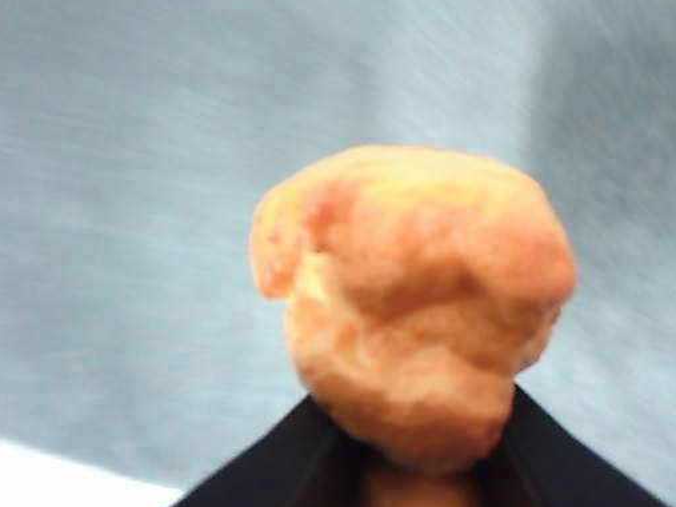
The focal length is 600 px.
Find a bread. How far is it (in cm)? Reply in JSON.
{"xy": [422, 263], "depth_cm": 7.6}
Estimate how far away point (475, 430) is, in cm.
7.6
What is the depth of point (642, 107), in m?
0.21
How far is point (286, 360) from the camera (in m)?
0.25
